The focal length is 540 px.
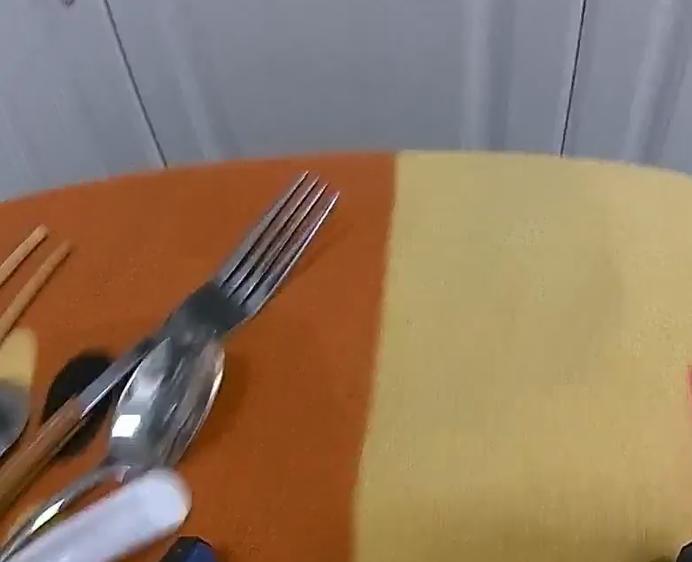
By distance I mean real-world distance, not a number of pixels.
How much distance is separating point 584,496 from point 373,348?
0.066 m

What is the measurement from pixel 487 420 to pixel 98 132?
623 mm

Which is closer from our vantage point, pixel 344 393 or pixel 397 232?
pixel 344 393

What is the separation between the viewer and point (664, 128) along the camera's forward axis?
1.532ft

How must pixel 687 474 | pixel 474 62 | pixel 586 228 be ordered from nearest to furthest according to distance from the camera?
pixel 687 474, pixel 586 228, pixel 474 62

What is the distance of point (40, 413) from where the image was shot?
14.9 cm

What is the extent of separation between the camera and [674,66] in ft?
1.358

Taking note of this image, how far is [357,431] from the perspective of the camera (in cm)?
12.8

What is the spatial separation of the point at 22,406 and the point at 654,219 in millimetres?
217

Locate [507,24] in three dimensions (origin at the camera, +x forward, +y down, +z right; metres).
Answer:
(0.432, -0.235, 0.131)

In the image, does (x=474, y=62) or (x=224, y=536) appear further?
(x=474, y=62)

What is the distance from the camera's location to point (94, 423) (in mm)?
143

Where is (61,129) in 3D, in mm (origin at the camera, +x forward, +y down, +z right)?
(597, -202, -356)

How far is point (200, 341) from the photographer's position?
13.5 centimetres

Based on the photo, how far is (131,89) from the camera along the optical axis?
548 mm

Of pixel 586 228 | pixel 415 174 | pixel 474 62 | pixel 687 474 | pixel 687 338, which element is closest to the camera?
pixel 687 474

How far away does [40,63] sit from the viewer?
52.3 centimetres

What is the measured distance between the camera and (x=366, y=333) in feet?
0.482

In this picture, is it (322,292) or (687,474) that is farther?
(322,292)

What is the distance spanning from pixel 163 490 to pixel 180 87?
512mm

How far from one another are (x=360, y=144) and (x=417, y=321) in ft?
1.475

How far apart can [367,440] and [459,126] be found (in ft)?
1.507

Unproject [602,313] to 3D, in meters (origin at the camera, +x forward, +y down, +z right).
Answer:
(0.140, 0.007, 0.071)
